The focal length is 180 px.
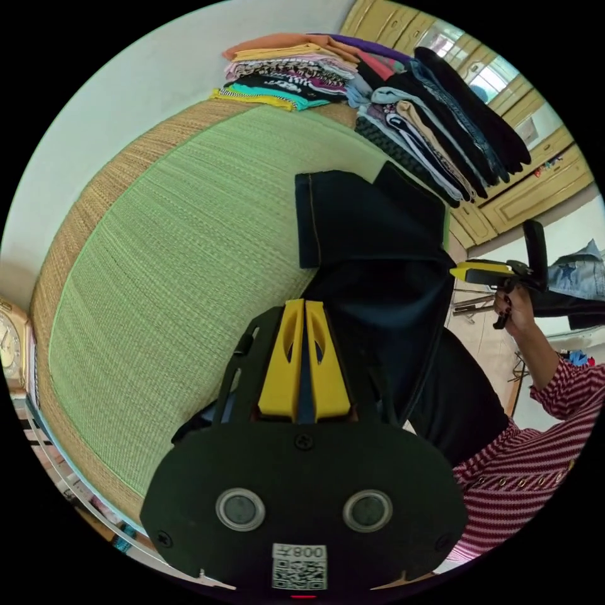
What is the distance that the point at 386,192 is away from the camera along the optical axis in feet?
0.64

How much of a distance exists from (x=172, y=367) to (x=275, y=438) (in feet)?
0.41

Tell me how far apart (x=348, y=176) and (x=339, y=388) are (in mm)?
232

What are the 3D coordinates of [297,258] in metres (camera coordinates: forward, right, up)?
(0.155, -0.007, 0.045)

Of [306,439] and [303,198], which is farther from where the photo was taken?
[303,198]

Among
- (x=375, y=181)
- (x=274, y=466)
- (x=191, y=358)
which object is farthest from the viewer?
(x=375, y=181)

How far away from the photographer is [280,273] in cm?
15.0

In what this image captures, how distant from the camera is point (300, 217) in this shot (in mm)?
161

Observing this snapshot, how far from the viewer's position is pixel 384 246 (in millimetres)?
176

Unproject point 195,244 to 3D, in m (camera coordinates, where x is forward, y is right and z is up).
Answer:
(0.133, -0.097, 0.057)

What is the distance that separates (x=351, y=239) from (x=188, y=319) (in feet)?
0.55

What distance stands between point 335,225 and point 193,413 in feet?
0.72

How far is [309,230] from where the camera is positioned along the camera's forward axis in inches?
6.33

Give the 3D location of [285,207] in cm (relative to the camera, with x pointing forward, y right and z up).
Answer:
(16.4, -2.0, 10.4)

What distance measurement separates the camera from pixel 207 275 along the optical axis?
0.13 meters

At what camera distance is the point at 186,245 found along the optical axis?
13.1cm

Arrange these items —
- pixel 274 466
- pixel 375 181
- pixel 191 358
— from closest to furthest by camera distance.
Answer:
pixel 274 466
pixel 191 358
pixel 375 181

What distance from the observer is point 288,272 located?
5.95 inches

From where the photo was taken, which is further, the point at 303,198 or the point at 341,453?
the point at 303,198

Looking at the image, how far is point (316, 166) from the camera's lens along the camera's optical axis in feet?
0.58

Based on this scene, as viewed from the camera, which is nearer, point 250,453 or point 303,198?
point 250,453

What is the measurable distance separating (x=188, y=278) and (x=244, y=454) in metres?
0.14

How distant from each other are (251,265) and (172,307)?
0.256 ft
